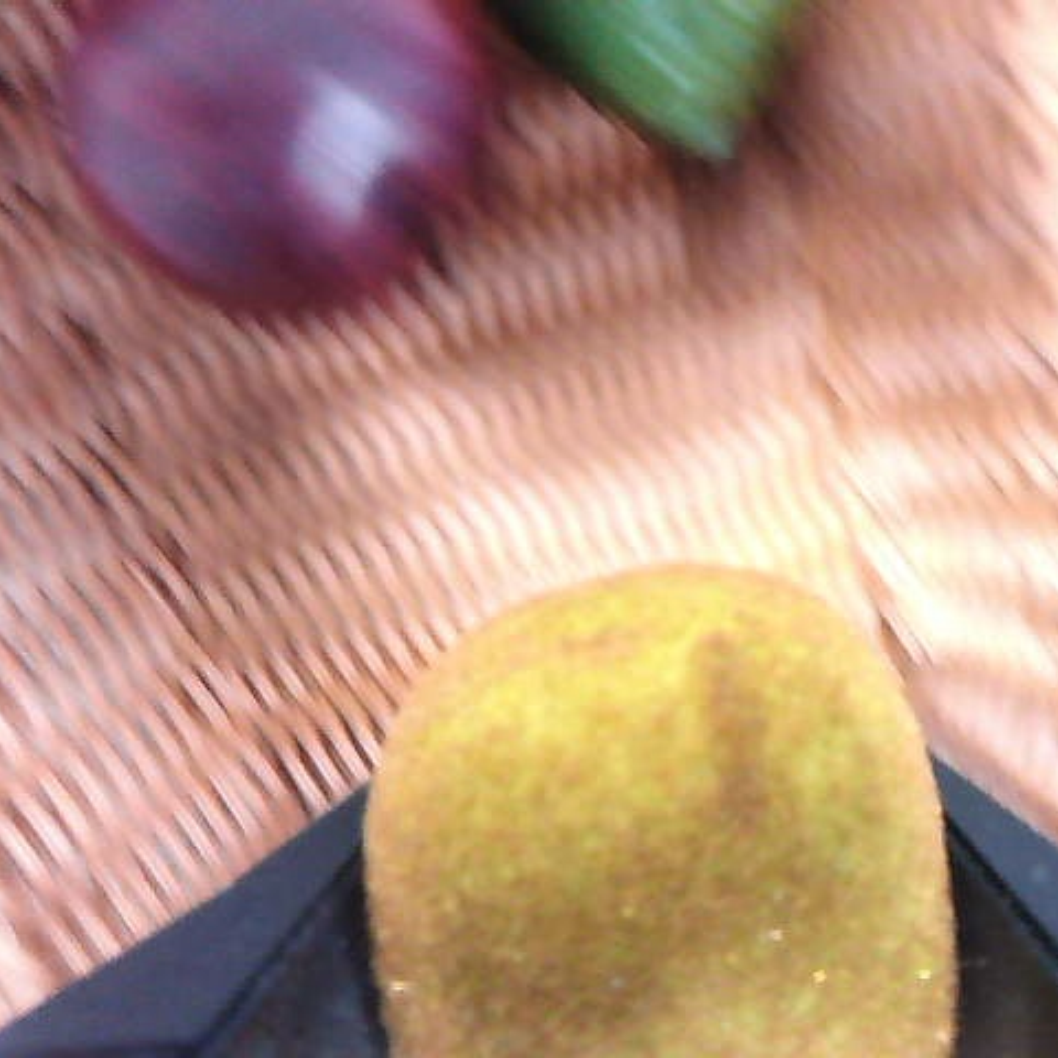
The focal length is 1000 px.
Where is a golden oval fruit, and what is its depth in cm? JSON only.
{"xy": [664, 816], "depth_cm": 8.2}
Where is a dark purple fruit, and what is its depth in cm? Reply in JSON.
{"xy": [274, 142], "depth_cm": 12.4}
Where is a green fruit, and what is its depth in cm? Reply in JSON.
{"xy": [651, 67], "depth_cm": 14.2}
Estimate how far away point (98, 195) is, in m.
0.128
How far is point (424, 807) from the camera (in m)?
0.087
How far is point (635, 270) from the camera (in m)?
0.191
